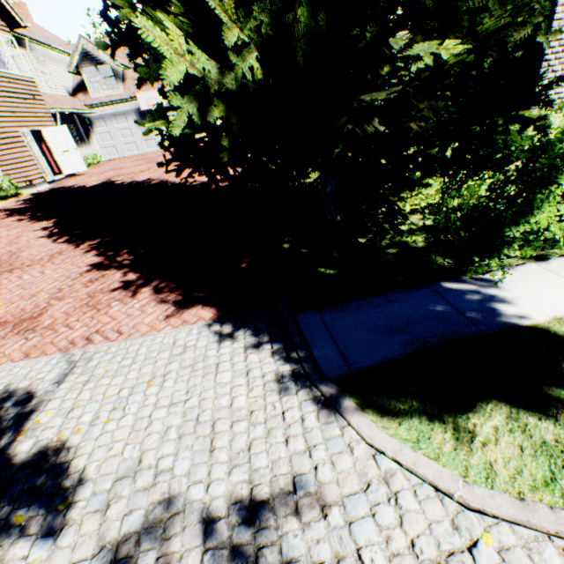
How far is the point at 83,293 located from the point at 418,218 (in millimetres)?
7016

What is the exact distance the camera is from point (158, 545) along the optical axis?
83.4 inches

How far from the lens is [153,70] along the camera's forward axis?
3.07 metres

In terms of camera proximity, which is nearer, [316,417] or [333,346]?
[316,417]

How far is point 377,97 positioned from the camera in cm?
403

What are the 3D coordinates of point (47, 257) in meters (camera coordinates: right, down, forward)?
(-5.99, -0.62, 7.19)

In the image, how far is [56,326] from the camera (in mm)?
4922

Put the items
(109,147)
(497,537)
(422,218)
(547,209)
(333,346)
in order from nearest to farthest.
(497,537), (333,346), (547,209), (422,218), (109,147)

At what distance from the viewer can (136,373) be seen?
3.71m

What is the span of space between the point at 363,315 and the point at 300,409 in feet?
5.35

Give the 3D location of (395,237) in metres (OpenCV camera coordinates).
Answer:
(2.25, -0.88, 5.60)

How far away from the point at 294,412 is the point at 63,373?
3366 millimetres

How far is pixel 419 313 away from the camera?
148 inches

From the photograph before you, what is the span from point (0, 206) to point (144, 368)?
13.1 m

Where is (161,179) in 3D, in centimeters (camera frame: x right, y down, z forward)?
(-502, -428, 1177)

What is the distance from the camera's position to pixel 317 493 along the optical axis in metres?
2.23

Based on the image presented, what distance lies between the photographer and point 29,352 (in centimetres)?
451

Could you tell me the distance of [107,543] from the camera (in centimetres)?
218

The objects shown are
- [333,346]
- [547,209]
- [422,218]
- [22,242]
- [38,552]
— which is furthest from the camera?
[22,242]

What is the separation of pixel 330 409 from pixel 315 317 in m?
1.42

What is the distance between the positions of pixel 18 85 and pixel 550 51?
65.7 feet

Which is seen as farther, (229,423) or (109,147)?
(109,147)
